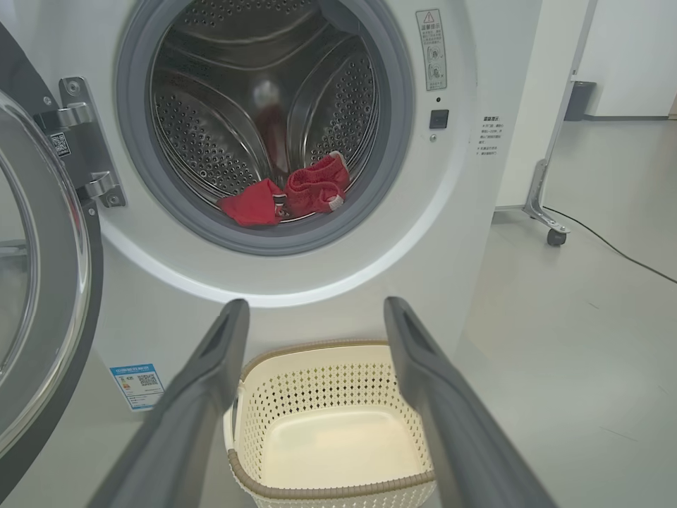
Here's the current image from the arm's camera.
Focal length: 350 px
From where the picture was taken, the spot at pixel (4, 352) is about 0.231 m away.
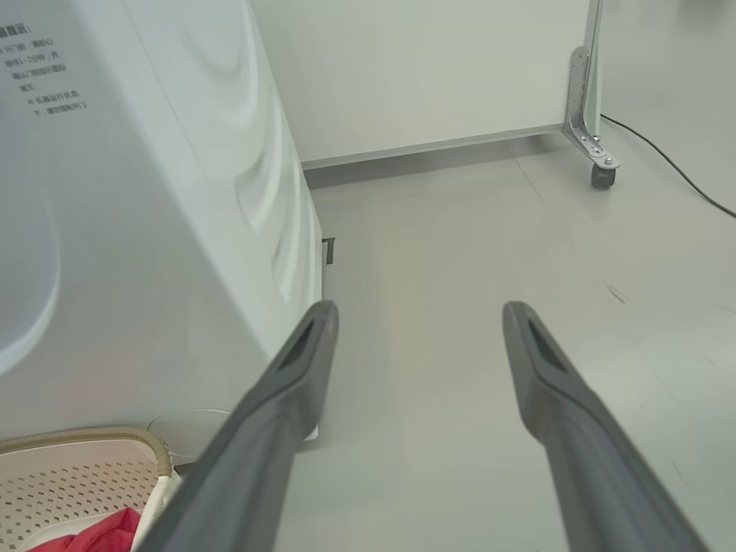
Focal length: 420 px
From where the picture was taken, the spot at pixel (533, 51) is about 0.746 m away.
